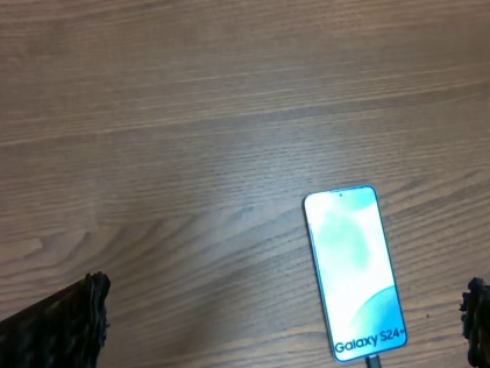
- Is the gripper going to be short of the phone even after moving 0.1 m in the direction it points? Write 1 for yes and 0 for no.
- 1
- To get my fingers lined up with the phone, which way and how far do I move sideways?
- 0.064 m right.
